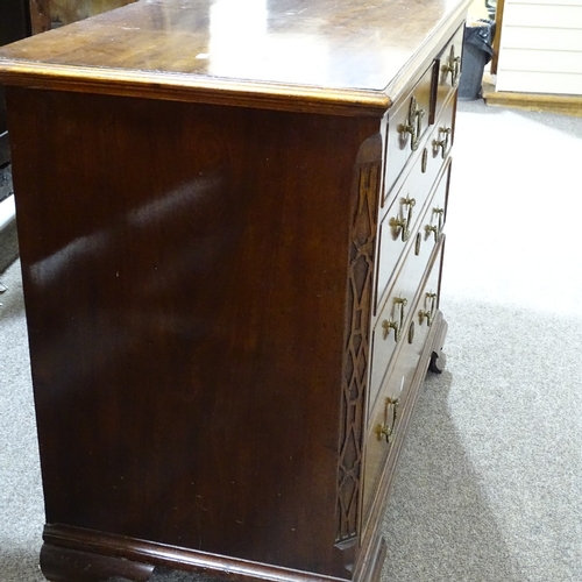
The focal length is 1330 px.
> Tell me how wide the dark wooden panel near [187, 317] is. Give it in m. Digits only.
0.46
> How long is it, the dark wooden panel near [187, 317] in m? Digits only.
0.66
> The fretwork carving near [357, 346] length in m? Digits only.
0.53
